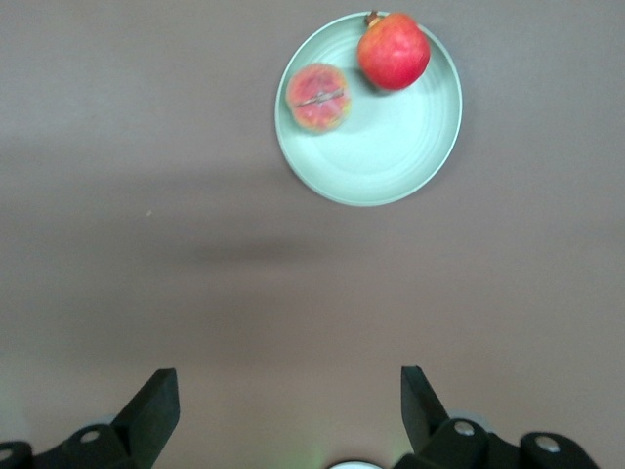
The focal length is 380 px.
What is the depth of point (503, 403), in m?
0.588
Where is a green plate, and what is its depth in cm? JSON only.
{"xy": [395, 139], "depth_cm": 48.5}
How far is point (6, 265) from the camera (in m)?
0.604
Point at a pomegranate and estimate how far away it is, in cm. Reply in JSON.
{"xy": [394, 48], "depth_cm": 39.9}
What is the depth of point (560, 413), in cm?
58.3
